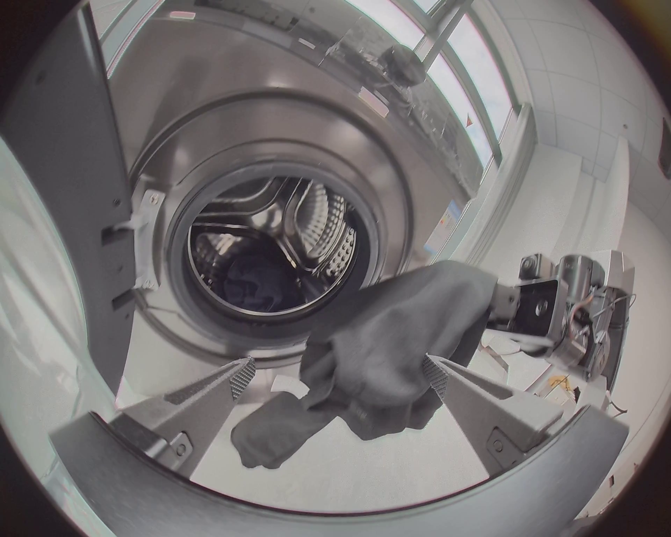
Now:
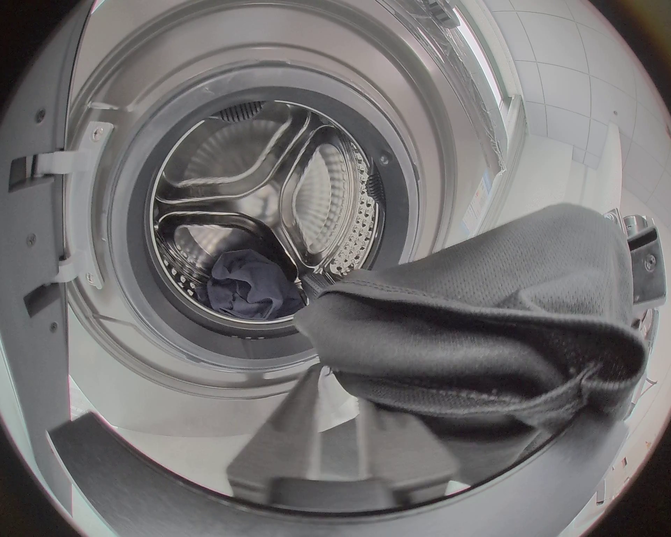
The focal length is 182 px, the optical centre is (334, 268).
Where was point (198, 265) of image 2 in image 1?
[214, 264]
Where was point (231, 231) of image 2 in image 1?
[241, 238]
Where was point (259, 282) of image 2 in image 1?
[265, 283]
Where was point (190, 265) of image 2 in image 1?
[207, 264]
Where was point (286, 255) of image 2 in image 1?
[287, 260]
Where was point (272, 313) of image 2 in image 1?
[273, 307]
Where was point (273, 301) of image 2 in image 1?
[274, 298]
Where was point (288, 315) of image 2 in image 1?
[286, 309]
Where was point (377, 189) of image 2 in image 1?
[351, 223]
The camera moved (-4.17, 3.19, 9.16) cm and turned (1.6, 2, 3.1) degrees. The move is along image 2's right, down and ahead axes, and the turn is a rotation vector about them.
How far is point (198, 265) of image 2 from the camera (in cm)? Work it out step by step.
Same point in image 1: (214, 264)
Lens distortion: too large to triangulate
Depth by eye ≈ 36.7 cm
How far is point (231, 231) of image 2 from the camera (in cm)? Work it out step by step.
Same point in image 1: (241, 238)
Lens distortion: too large to triangulate
Depth by eye ≈ 37.3 cm
